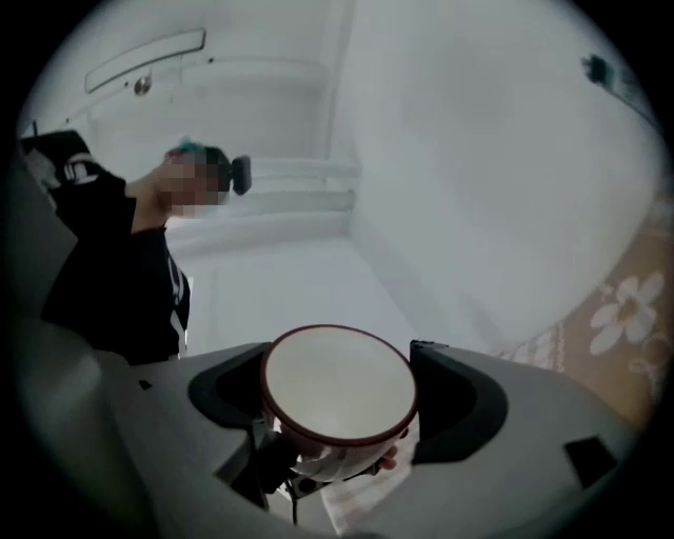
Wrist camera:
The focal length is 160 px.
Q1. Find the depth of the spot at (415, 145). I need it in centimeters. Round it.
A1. 53

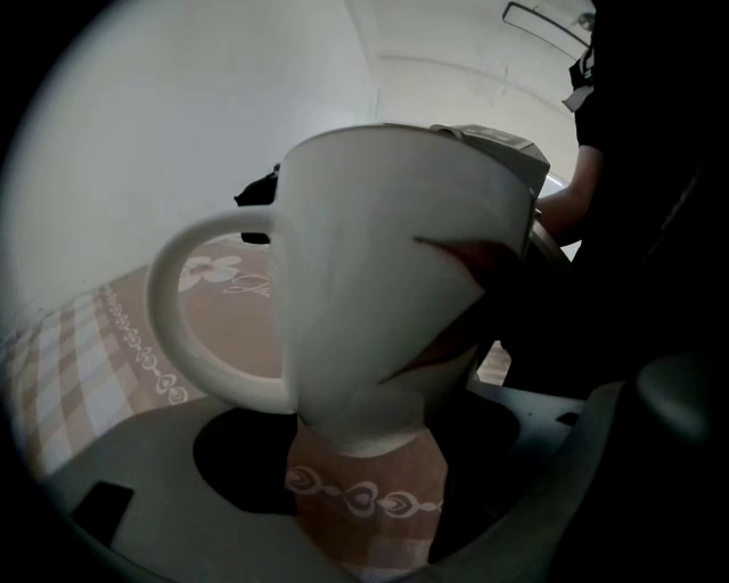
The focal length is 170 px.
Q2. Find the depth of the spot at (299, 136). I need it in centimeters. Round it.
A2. 61

